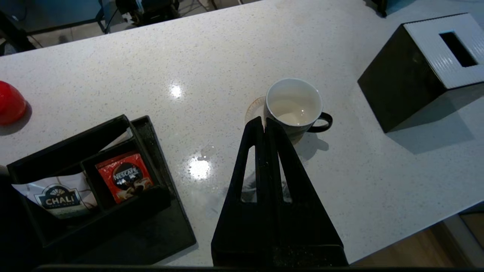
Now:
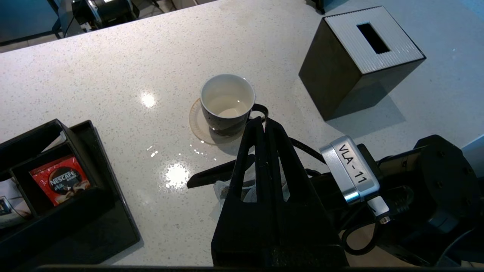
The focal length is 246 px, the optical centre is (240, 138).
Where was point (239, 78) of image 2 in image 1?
[305, 83]
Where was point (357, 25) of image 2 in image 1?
[440, 34]
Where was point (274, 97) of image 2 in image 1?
[331, 104]
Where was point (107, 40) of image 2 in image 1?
[163, 34]
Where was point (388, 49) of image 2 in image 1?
[475, 62]
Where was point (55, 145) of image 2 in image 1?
[121, 141]
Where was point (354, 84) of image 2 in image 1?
[433, 98]
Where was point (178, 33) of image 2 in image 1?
[234, 30]
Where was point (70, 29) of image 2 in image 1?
[114, 18]
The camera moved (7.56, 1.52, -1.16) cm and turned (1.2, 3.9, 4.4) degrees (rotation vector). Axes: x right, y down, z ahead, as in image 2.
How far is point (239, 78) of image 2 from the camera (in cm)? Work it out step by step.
In image 1: (305, 83)
Lens distortion: small
Corrected for the turn = (305, 83) rotated by (-1.2, -3.9, -4.4) degrees = (283, 85)
Disparity in x = 283 - 239 = 44 px
Pixels from centre = 283 - 240 = 43 px
Depth = (focal length * move right - pixels from centre * move ahead) / disparity = (246 * 7.56 - 43 * (-1.16)) / 44 = (1859.76 - (-49.88)) / 44 = 1909.64 / 44 = 43.4 cm
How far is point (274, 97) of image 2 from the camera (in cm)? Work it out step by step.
In image 1: (331, 104)
Lens distortion: small
Corrected for the turn = (331, 104) rotated by (-1.2, -3.9, -4.4) degrees = (310, 104)
Disparity in x = 310 - 274 = 36 px
Pixels from centre = 310 - 240 = 70 px
Depth = (focal length * move right - pixels from centre * move ahead) / disparity = (246 * 7.56 - 70 * (-1.16)) / 36 = (1859.76 - (-81.2)) / 36 = 1940.96 / 36 = 53.9 cm
